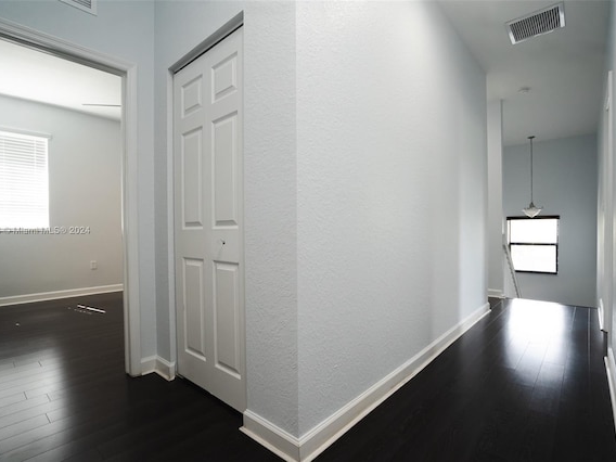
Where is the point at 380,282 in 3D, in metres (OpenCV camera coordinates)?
(0.45, 0.33, 1.98)

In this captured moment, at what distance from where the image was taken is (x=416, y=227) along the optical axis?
2396 millimetres

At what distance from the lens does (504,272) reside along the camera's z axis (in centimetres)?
513

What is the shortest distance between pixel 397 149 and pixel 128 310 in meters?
2.24

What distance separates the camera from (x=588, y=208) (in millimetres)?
6965

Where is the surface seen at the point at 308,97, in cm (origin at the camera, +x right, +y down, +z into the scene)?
(0, -63, 145)

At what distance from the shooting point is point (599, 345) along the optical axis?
9.51 ft

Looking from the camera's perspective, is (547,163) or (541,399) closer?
(541,399)

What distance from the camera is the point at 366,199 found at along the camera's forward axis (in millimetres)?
1838

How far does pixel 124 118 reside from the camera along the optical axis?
223 centimetres

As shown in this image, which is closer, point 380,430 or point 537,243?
point 380,430

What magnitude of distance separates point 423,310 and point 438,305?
1.15 ft

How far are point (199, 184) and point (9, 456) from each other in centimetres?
165

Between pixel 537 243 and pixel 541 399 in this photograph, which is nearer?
pixel 541 399

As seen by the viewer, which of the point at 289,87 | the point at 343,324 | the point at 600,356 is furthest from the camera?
the point at 600,356

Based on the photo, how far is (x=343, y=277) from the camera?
66.1 inches

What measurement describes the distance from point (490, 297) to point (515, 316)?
3.38ft

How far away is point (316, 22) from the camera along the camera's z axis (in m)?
1.49

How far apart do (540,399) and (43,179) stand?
6.54m

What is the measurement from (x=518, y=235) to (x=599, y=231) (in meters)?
3.47

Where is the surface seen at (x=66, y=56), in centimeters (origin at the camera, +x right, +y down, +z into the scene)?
(-159, -115, 198)

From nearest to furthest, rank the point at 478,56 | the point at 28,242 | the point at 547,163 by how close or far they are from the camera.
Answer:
1. the point at 478,56
2. the point at 28,242
3. the point at 547,163

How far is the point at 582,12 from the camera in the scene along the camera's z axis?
286 cm
